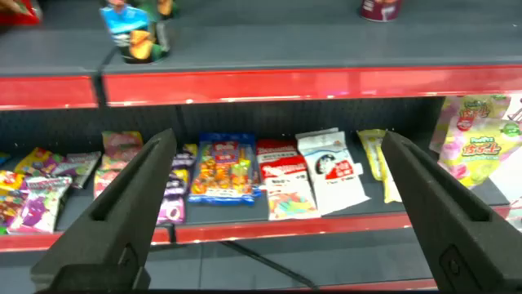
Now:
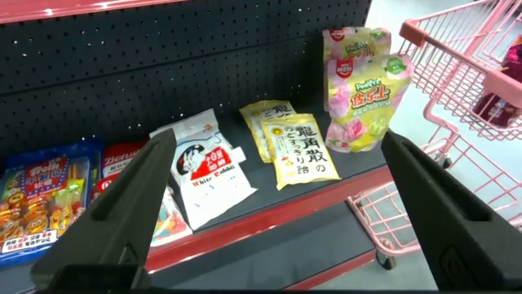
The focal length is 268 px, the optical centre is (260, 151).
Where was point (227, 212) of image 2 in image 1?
[346, 209]
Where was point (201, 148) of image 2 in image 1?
[333, 157]
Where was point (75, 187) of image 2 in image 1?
[244, 164]
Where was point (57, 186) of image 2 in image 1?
[233, 161]
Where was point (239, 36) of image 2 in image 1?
hidden
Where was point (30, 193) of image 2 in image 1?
[218, 161]
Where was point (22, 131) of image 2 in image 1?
[215, 119]
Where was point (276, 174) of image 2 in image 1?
[385, 190]
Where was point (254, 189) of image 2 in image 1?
[368, 198]
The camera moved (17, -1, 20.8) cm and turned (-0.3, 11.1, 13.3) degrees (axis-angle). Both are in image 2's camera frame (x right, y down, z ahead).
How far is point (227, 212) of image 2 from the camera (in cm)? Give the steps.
Match in image 1: (346, 209)
Lens distortion: small
Corrected for the turn = (346, 209) rotated by (0.3, -11.1, -13.3) degrees = (302, 190)
Shift in x = 302 - 227 = 75 px
Pixels from centre = 302 - 260 = 42 px
Depth = (focal length * move right - pixels from centre * move ahead) / shift = (268 * 17 - 42 * 20.8) / 75 = (4556 - 873.6) / 75 = 3682.4 / 75 = 49.1 cm
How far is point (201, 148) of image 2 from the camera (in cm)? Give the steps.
Match in image 1: (333, 157)
Lens distortion: small
Corrected for the turn = (333, 157) rotated by (0.3, -11.1, -13.3) degrees = (279, 145)
Shift in x = 279 - 201 = 78 px
Pixels from centre = 279 - 260 = 19 px
Depth = (focal length * move right - pixels from centre * move ahead) / shift = (268 * 17 - 19 * 20.8) / 78 = (4556 - 395.2) / 78 = 4160.8 / 78 = 53.3 cm
